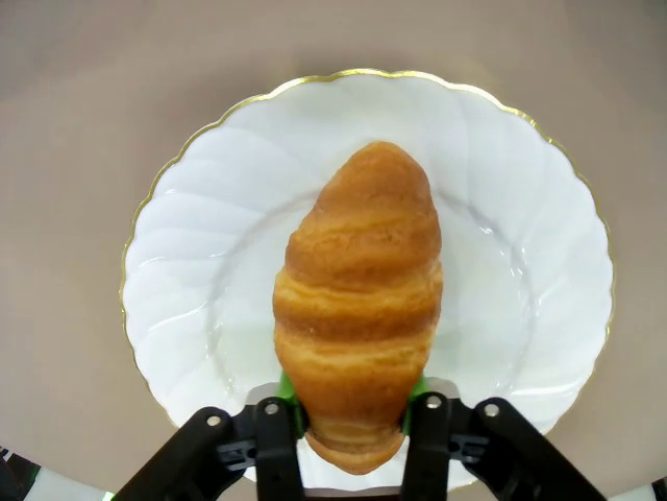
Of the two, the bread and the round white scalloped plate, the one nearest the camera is the bread.
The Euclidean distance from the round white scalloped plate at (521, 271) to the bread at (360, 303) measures 7.3 cm.
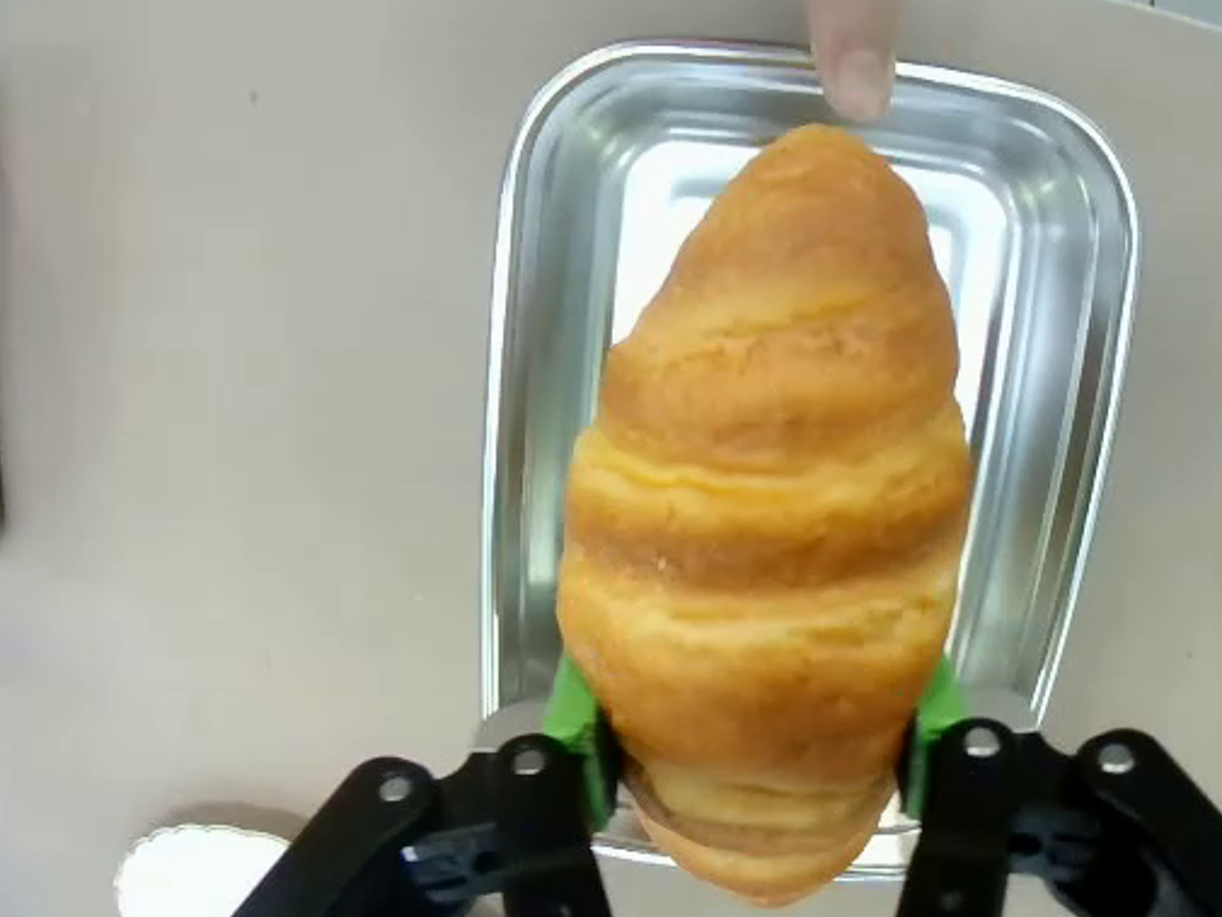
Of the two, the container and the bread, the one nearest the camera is the bread.
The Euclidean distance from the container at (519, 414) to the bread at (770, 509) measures 9.2 cm.
